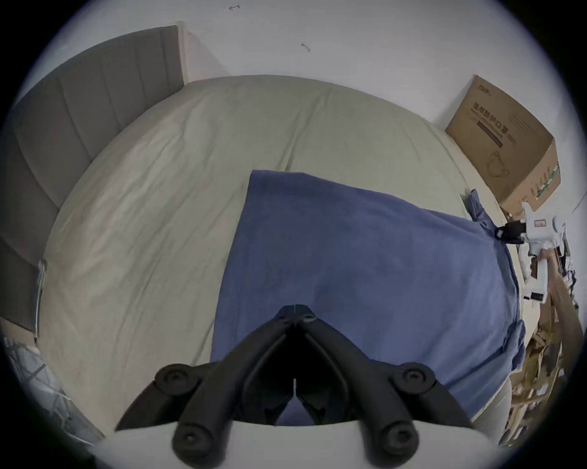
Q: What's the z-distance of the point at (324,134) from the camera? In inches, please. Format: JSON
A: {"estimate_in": 11.6}
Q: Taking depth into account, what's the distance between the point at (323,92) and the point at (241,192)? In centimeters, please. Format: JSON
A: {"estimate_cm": 56.4}
